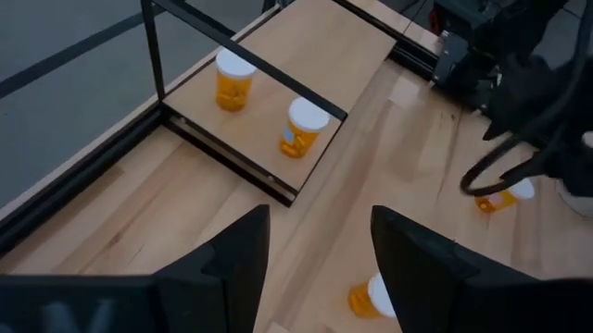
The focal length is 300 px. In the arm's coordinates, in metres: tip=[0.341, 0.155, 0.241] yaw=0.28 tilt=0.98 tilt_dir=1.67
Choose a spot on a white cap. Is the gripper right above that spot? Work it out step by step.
White cap: at (309, 118)
Spot straight below the gripper: (247, 321)
Gap right in the image ≈ 0.034 m
Gap up in the image ≈ 0.180 m
Image right, in the arm's axes = (cos(yaw), sin(yaw)) = (cos(0.28), sin(0.28)) = (0.961, 0.276)
Image up, in the arm's axes = (-sin(yaw), cos(yaw)) = (-0.276, 0.961)
Move = gap right × image right + gap up × image up = 0.034 × (0.961, 0.276) + 0.180 × (-0.276, 0.961) = (-0.017, 0.182) m
Target = tip + move = (0.341, 0.155) + (-0.017, 0.182) = (0.324, 0.337) m
Length of the move = √((-0.017)² + 0.182²) = 0.183 m
Lined up (within 0.02 m)? 0.183 ≥ 0.02, so no
